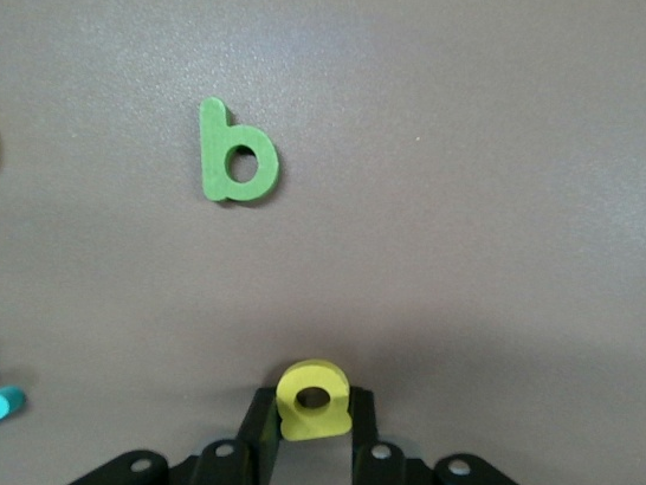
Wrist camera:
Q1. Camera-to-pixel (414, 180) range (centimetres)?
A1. 15.5 cm

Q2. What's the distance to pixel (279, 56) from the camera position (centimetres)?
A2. 15.4 cm

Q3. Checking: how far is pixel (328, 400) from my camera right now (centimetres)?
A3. 15.8 cm

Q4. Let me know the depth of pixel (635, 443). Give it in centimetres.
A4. 15.6 cm

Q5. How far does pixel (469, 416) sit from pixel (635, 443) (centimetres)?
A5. 6.2 cm

